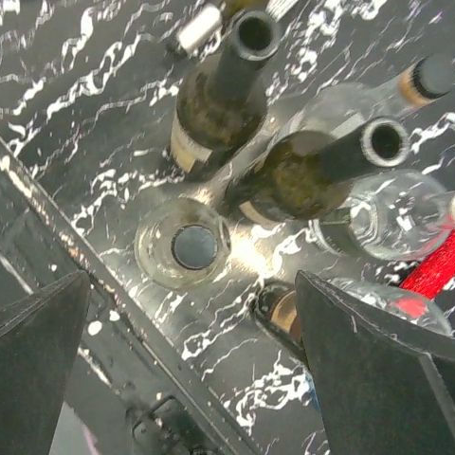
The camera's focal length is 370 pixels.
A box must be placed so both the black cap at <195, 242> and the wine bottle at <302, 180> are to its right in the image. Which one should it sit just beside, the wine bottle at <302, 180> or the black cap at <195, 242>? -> The black cap.
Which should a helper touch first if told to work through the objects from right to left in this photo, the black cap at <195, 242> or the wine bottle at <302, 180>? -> The wine bottle.
